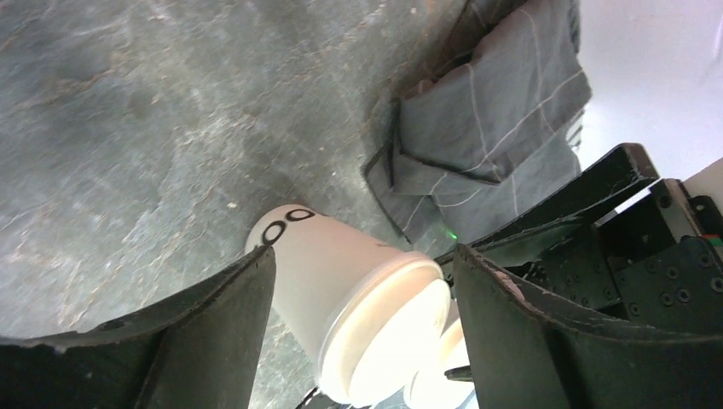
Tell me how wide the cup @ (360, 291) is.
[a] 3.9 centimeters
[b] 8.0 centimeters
[b]
